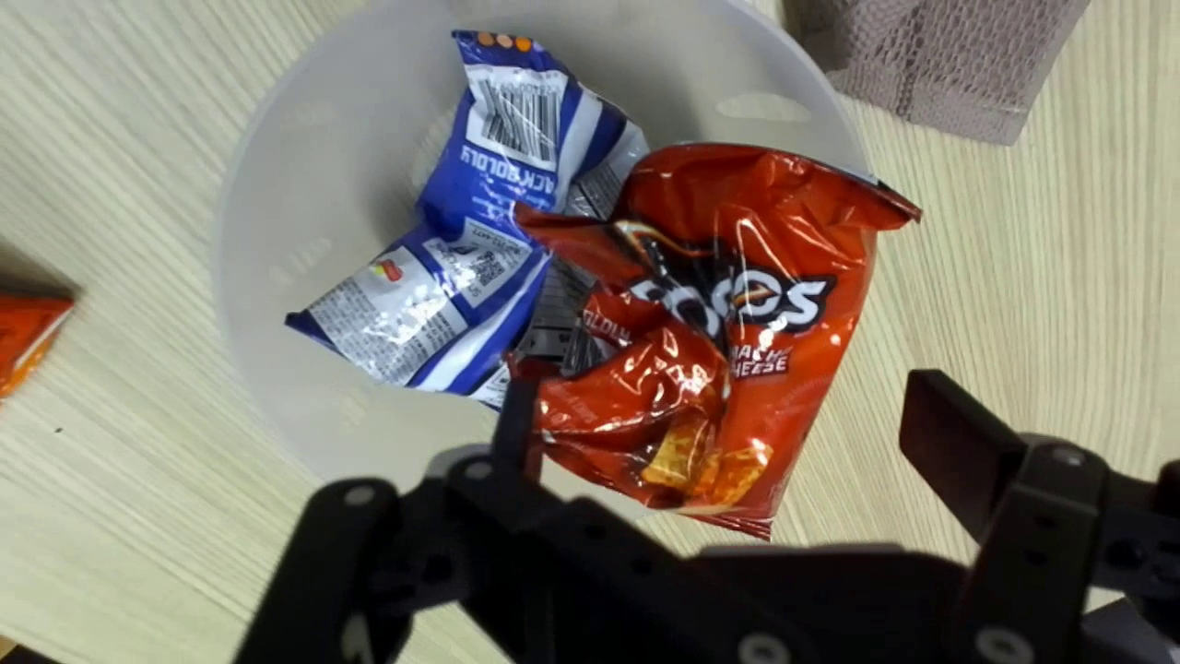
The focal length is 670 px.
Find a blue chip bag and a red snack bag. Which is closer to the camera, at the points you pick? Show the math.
Blue chip bag: pixel (424, 319), depth ≈ 23.4 cm
Red snack bag: pixel (726, 256), depth ≈ 18.9 cm
Compare the depths: 18.9 < 23.4
Answer: red snack bag
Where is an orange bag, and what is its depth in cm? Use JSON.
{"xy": [30, 314], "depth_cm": 25.1}
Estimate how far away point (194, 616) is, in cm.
37.7
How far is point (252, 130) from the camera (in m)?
0.174
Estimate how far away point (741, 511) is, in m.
0.224
